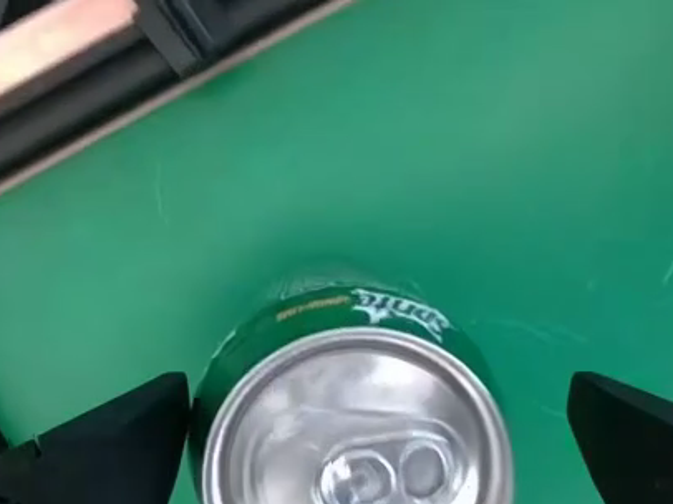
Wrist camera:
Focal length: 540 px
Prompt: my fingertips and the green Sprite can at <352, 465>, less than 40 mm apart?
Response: Yes.

